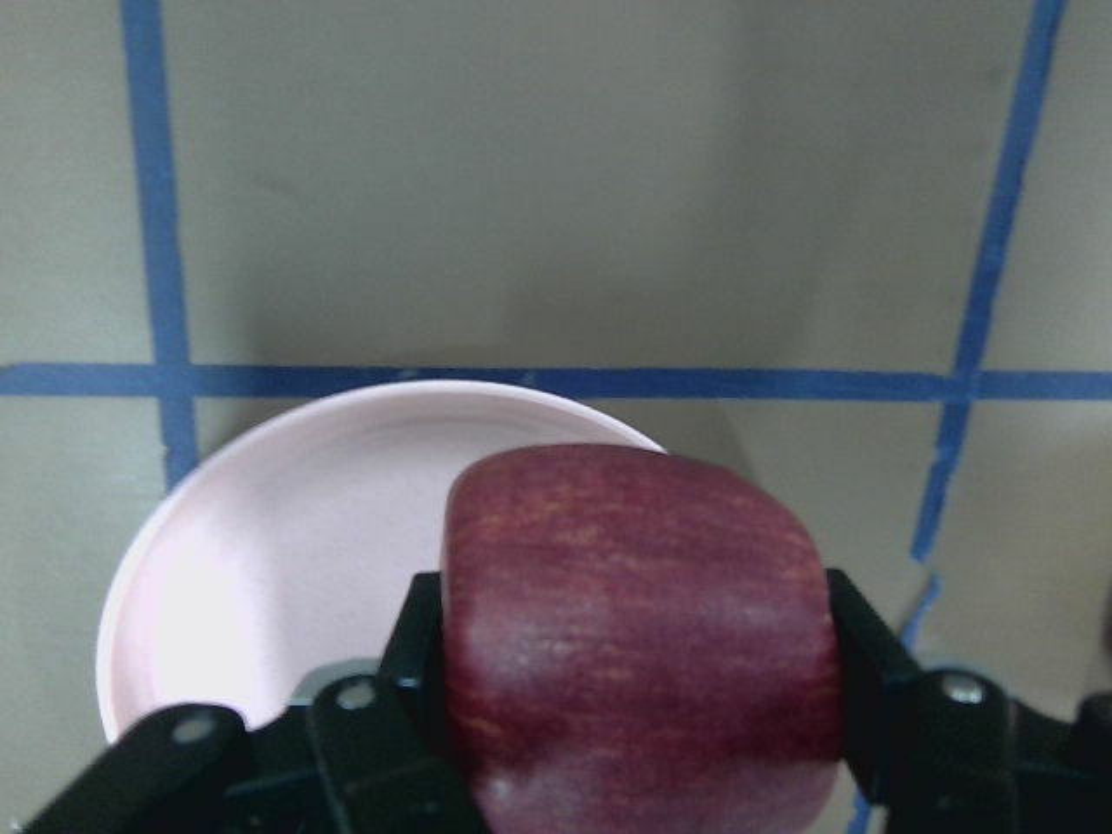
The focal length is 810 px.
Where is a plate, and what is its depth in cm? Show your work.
Pixel: (268, 574)
Endpoints: (99, 699), (522, 388)
Apparent span = √((522 - 99)² + (699 - 388)²) = 525 px
Real span ≈ 14.9 cm
Distance from the camera = focal length · real span / apparent span = 810 · 14.9 / 525 = 23.0 cm
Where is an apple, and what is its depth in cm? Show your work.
Pixel: (643, 676)
Endpoints: (445, 639), (834, 639)
Apparent span = 834 - 445 = 389 px
Real span ≈ 6.1 cm
Distance from the camera = focal length · real span / apparent span = 810 · 6.1 / 389 = 12.7 cm
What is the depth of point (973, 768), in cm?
8.7
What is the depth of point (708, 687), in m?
0.120
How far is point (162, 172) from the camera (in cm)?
21.6
